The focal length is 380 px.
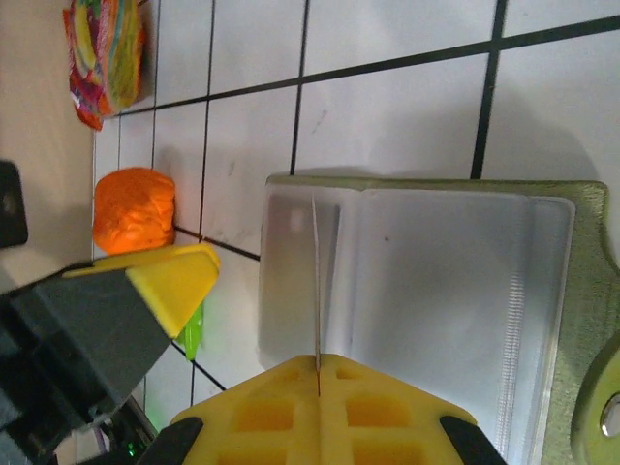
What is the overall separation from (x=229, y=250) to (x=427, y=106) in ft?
0.521

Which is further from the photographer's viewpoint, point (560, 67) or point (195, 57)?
point (195, 57)

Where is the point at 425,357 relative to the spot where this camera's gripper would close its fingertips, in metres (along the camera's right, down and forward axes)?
(0.040, 0.009, 0.044)

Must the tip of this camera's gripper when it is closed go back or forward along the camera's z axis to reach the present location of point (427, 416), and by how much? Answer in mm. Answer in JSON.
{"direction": "back", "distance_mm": 30}

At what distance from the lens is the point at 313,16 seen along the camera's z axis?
190mm

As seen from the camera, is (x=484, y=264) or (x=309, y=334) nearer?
(x=484, y=264)

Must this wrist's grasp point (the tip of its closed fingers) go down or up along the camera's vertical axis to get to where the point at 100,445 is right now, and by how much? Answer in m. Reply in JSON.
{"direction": "down", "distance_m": 0.211}

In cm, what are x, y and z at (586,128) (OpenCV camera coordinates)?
(8.0, -3.1, 10.9)

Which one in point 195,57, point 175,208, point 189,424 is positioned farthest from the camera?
point 175,208

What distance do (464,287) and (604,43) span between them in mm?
80

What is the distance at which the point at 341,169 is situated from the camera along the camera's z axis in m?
0.179

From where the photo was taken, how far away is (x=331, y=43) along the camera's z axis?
18.2 centimetres

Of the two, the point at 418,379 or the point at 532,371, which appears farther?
the point at 418,379

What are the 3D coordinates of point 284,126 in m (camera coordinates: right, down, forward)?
(-0.014, -0.060, 0.209)

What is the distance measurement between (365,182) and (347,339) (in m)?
0.068

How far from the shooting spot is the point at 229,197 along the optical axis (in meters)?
0.253

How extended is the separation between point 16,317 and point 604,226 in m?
0.206

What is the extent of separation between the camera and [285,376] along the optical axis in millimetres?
80

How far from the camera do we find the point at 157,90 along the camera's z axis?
33.7 centimetres

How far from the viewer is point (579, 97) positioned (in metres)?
0.110

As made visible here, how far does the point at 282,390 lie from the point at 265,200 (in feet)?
0.489

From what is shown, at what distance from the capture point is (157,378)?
0.359m

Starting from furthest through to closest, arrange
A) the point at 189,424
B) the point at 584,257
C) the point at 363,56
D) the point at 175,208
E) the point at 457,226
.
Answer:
the point at 175,208, the point at 363,56, the point at 457,226, the point at 584,257, the point at 189,424

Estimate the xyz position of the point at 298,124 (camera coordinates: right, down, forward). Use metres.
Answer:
(-0.006, -0.059, 0.200)

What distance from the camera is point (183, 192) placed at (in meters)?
0.303

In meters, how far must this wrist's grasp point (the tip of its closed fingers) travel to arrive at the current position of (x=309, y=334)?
0.087

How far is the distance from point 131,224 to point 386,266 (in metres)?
0.216
